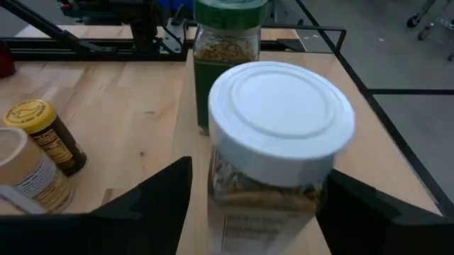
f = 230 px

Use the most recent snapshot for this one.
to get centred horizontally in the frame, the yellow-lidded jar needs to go right.
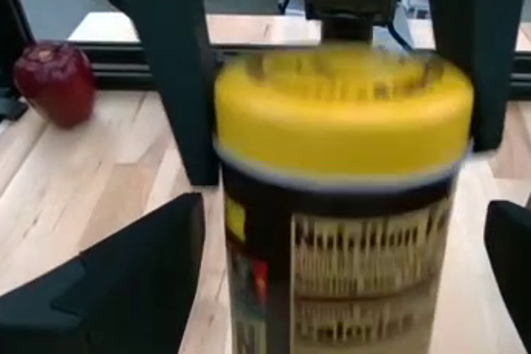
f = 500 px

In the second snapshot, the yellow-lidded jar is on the right.
